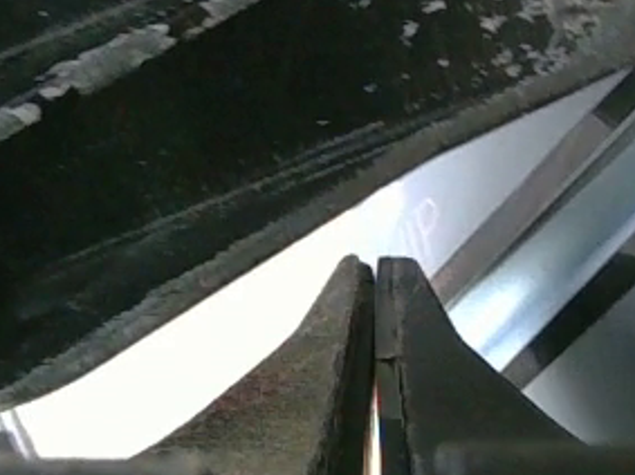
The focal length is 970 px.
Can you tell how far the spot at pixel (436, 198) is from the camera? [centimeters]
about 17.4 centimetres

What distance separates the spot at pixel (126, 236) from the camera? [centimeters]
about 10.3 centimetres

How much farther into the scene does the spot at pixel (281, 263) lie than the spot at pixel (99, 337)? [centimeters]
about 15.2 centimetres

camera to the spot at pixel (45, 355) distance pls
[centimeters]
about 10.2 centimetres

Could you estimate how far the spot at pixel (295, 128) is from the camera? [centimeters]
about 9.7 centimetres

